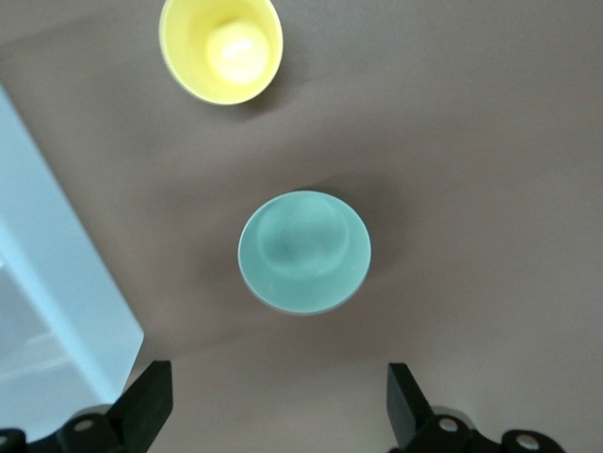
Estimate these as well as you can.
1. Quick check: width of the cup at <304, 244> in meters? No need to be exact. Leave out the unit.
0.12
